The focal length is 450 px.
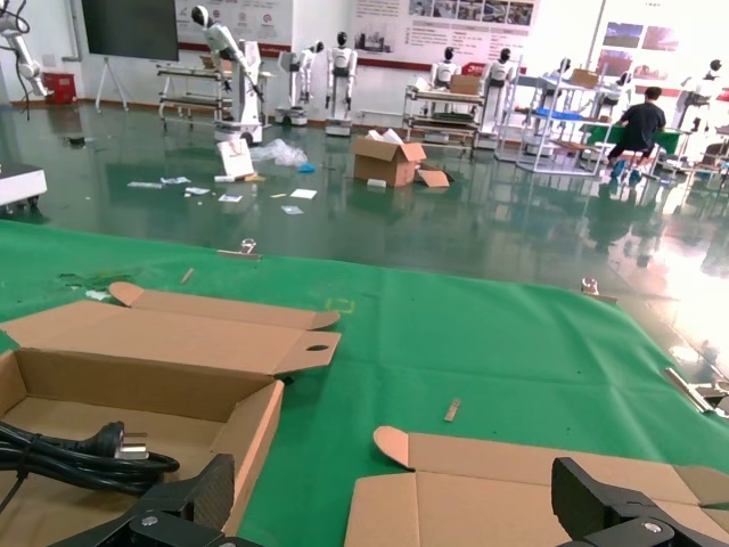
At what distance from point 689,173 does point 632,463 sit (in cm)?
567.8

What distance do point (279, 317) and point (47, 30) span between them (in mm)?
6677

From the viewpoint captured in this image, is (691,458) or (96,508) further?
(691,458)

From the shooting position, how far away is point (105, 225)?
279.1 centimetres

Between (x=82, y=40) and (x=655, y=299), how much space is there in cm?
664.8

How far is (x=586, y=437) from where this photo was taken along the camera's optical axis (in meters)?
0.424

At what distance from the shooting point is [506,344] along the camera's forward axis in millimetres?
566

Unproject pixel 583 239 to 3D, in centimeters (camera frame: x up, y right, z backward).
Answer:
(27.7, 164.0, -336.0)

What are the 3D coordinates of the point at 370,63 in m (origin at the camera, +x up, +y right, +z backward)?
(2.740, 0.049, -5.708)

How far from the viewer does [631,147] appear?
4.600 meters

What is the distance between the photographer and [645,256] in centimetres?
312.8

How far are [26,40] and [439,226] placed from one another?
5473 millimetres

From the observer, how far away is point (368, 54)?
567.5 centimetres

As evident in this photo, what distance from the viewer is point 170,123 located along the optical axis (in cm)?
550.0

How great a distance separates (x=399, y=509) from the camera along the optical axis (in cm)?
31.0

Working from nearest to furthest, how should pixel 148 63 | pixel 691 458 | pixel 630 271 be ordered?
pixel 691 458 < pixel 630 271 < pixel 148 63

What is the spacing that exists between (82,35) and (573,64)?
589.8cm

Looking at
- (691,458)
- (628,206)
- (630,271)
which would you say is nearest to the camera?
(691,458)

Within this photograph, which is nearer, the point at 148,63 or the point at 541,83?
the point at 541,83

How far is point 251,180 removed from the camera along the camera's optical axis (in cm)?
383.6

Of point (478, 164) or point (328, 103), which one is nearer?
point (478, 164)

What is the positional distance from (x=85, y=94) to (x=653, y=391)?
697.0cm

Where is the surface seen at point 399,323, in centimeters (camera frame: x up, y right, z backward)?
(-6.1, 4.3, -59.2)
